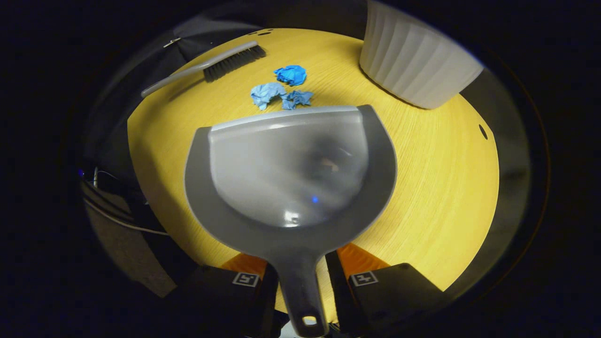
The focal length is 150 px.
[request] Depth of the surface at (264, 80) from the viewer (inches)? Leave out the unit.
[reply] 9.1
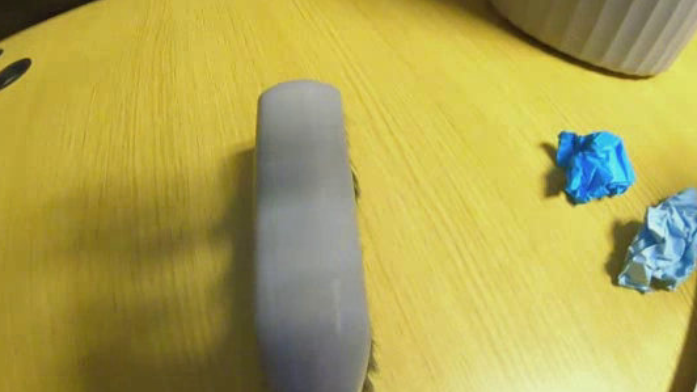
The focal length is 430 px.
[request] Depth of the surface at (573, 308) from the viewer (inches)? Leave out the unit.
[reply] 5.7
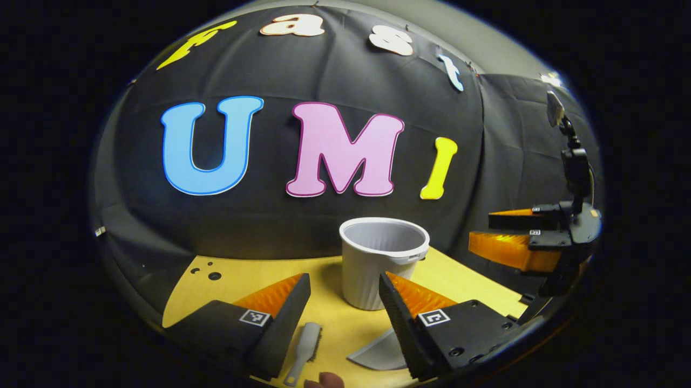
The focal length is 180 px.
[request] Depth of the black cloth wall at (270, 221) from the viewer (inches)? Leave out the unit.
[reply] 18.0
